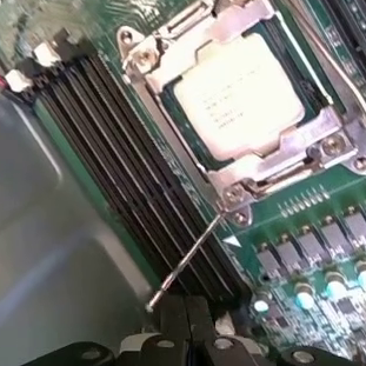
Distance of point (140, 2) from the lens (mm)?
194 millimeters

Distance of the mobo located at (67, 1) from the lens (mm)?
203 millimeters

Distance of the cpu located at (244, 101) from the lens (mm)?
188 millimeters

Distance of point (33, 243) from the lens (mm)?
195 millimeters

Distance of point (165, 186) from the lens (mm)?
219 millimeters

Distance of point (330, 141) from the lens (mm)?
186 millimeters

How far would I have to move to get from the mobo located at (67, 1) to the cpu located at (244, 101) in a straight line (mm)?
91 millimeters

